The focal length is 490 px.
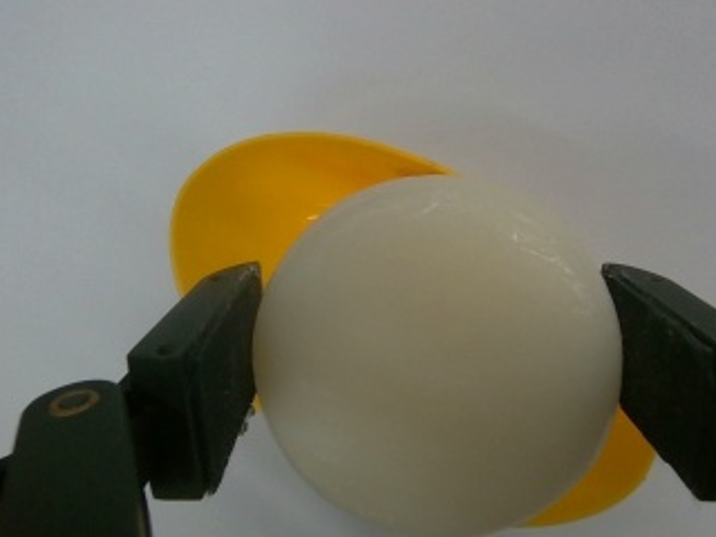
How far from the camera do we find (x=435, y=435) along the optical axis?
0.273 ft

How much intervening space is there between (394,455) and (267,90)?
0.469ft

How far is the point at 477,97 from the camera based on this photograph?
0.161 m

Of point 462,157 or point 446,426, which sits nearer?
point 446,426

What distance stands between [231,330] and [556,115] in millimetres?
127

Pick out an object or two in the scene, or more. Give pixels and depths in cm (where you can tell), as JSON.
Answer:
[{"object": "shallow orange bowl", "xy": [240, 211]}, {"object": "smooth white ball", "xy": [437, 354], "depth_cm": 8.2}]

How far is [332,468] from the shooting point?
0.290ft

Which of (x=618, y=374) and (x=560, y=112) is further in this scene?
(x=560, y=112)

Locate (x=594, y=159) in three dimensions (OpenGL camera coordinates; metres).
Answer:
(0.076, 0.035, -0.152)

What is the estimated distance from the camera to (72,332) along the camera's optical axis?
0.683 feet

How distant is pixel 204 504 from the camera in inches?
7.56

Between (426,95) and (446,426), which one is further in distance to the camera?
(426,95)

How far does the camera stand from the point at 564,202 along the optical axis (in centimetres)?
15.4

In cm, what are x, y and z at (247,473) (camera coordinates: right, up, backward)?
(-4.2, -7.8, -18.8)

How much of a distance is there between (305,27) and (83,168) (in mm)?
107

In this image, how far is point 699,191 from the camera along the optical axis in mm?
144

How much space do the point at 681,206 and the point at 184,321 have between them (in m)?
0.148

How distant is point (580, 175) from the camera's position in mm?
153
